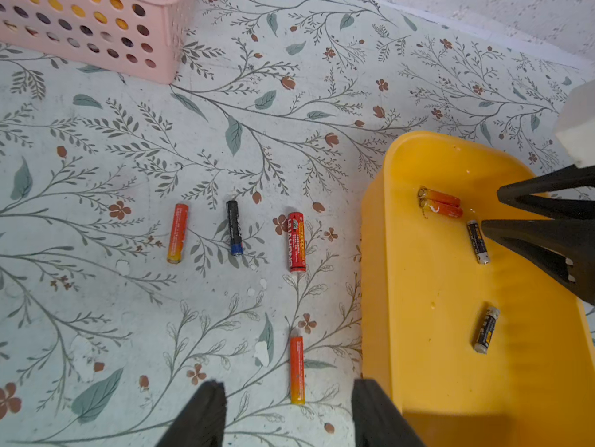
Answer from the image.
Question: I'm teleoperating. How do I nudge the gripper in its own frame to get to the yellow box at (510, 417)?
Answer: 17.7 centimeters right, then 15.5 centimeters down, then 9.1 centimeters forward

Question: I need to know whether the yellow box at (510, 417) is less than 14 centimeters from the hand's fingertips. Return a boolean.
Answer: false

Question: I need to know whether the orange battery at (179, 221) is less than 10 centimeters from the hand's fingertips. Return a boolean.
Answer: false

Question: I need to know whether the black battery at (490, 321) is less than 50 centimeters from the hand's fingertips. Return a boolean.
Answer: true

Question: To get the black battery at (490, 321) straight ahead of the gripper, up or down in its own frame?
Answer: down

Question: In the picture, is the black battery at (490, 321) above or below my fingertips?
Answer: above

